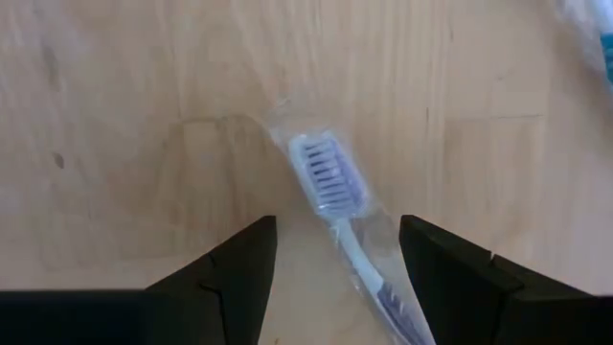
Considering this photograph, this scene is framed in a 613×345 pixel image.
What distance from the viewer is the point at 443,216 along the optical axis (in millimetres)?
117

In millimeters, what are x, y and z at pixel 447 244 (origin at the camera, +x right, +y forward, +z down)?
(36, 79, 18)

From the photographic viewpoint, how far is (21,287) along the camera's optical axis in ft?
0.28

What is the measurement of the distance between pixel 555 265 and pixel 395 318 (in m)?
0.08

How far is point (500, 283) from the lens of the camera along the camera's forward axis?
0.06 m

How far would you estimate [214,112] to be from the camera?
0.294ft

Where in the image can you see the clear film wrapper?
(373, 259)

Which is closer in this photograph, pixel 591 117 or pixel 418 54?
pixel 418 54

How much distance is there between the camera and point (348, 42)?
3.75 inches

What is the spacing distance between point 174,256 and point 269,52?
0.07 meters

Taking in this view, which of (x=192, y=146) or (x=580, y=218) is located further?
(x=580, y=218)

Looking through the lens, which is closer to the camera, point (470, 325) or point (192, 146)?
point (470, 325)

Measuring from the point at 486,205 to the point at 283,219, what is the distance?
81 mm

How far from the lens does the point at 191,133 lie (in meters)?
0.09

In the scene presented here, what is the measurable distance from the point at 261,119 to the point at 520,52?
97mm

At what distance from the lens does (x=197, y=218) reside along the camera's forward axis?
9.5 centimetres

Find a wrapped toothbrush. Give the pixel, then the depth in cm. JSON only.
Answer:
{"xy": [329, 187], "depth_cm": 10.3}

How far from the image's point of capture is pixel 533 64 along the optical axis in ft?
0.37

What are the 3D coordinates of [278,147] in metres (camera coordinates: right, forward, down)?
(-0.009, 0.096, -0.008)
